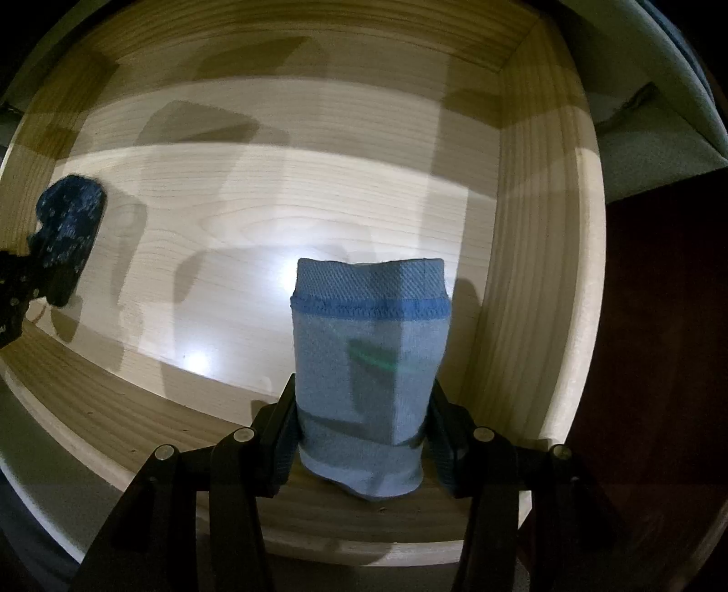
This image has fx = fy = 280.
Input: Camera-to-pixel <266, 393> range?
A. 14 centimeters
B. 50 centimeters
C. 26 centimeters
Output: A.
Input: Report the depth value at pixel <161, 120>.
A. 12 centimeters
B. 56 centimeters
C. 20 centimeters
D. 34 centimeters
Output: A.
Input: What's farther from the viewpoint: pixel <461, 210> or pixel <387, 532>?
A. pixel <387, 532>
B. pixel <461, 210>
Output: B.
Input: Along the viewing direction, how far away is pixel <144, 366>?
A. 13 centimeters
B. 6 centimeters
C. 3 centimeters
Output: A.
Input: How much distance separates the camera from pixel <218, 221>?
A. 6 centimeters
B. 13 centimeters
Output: B.
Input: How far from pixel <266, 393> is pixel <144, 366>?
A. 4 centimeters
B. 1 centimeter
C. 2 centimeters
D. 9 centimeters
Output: D.
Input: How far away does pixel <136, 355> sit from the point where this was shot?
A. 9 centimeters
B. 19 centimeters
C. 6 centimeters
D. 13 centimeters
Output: D.
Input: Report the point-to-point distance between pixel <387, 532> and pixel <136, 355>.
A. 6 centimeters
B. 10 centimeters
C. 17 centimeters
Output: C.
